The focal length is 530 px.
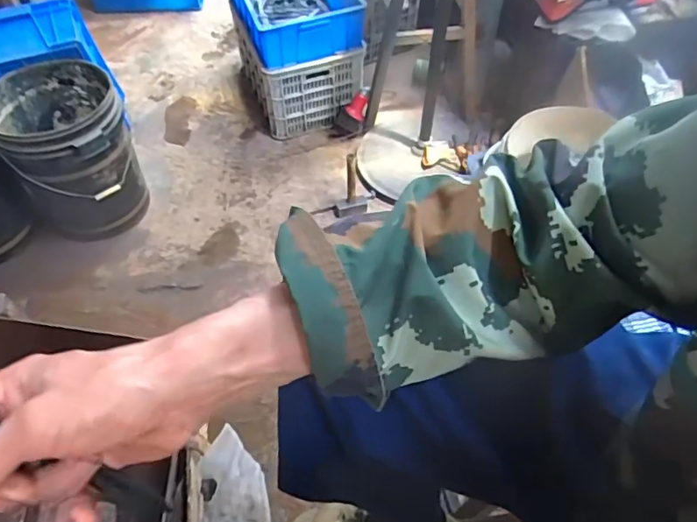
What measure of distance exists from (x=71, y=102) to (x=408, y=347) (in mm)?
1755

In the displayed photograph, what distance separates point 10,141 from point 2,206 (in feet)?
1.048

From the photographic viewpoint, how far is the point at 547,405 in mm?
396

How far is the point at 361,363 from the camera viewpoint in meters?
0.286

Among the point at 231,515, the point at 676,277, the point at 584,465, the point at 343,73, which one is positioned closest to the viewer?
the point at 676,277

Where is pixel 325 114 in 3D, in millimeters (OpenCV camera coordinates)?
(-88, -561, 2047)

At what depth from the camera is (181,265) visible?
1.607 meters

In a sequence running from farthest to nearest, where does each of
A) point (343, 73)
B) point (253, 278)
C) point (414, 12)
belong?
1. point (414, 12)
2. point (343, 73)
3. point (253, 278)

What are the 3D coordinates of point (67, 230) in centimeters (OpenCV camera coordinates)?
(-94.5, -10.2, 174.8)

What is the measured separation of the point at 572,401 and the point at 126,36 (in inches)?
109.37

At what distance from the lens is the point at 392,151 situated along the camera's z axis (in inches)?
75.78

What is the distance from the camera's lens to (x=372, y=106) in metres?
2.068

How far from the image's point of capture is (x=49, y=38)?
1560 mm

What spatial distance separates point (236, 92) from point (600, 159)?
218.5 centimetres

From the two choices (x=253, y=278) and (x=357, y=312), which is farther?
(x=253, y=278)

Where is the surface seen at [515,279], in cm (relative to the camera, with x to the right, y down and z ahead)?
(10.3, 1.2, 33.3)

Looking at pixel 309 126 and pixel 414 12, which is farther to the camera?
pixel 414 12

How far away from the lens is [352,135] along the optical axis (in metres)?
2.029

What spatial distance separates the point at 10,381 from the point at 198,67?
2443 millimetres

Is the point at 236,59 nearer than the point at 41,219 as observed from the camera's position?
No

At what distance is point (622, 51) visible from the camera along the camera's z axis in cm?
161.7

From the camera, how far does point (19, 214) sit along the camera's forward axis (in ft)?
5.388

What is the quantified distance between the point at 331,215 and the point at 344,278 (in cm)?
150.6
